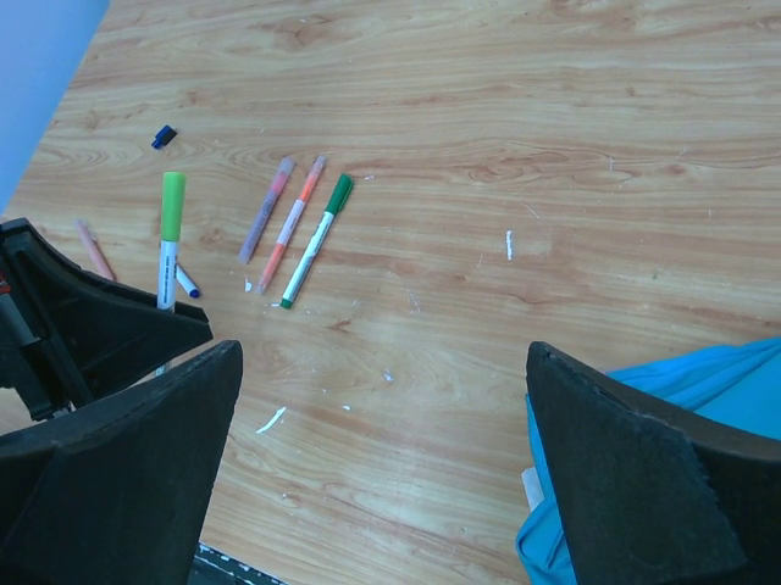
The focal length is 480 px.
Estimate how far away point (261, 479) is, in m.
0.393
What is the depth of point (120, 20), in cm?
75.2
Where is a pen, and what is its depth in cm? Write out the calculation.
Location: (343, 188)
Edges: (283, 307), (349, 177)
Span in pixels = √((349 − 283)² + (307 − 177)²) = 146 px
Real span ≈ 14.0 cm
Distance = focal length × real span / span in pixels = 480 × 14.0 / 146 = 46.0 cm
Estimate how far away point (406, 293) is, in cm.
40.4
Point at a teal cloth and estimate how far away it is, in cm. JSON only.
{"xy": [730, 384], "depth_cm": 27.0}
